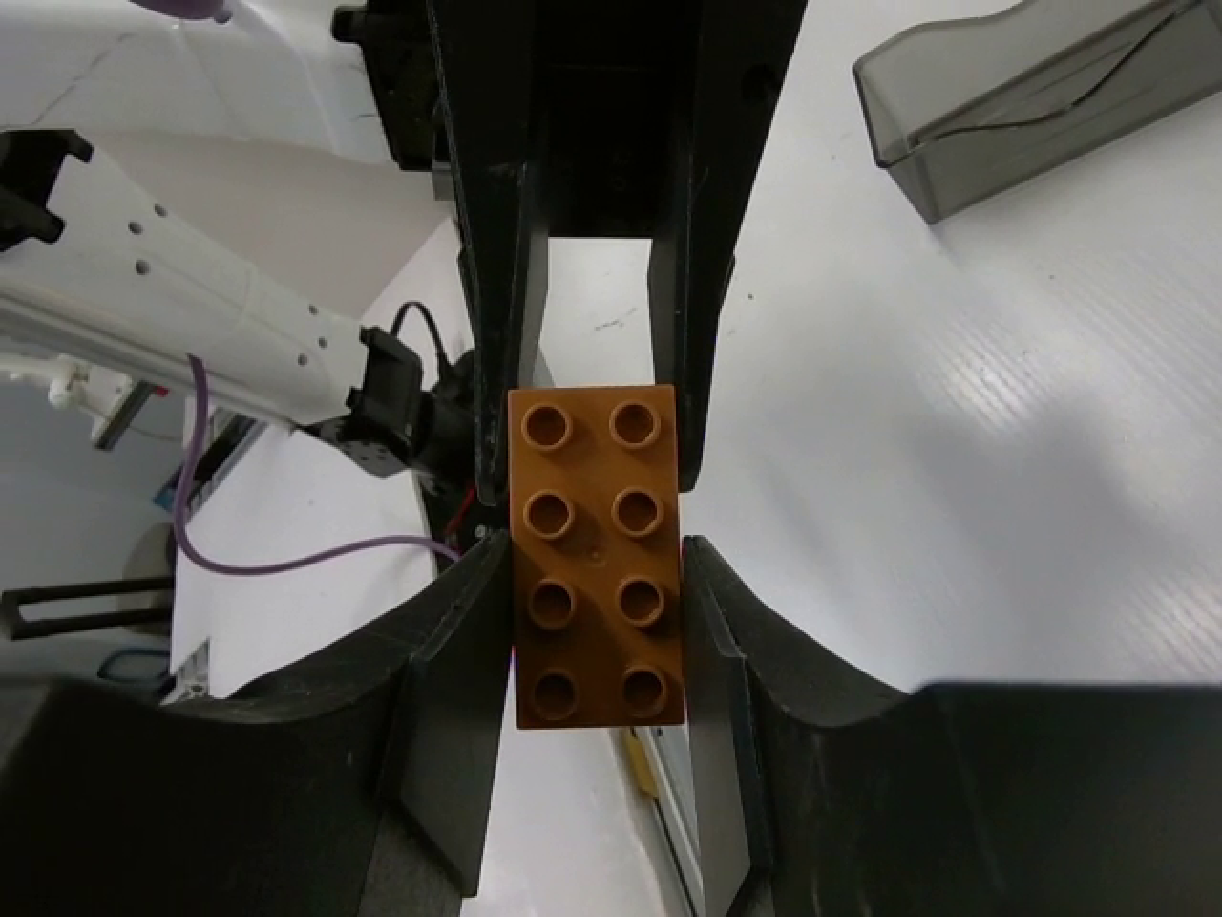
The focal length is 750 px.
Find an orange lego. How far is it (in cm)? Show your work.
Location: (596, 554)
Endpoints: (590, 386), (601, 726)
Size in the image = √((601 - 590)² + (726 - 386)²) = 340 px
Physical size ≈ 6.2 cm
Depth = focal length · physical size / size in the image = 750 · 6.2 / 340 = 13.7 cm
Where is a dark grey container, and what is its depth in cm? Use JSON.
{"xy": [1032, 96], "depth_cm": 39.9}
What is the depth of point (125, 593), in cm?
141.6
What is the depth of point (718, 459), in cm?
46.0
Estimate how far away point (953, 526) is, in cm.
35.6
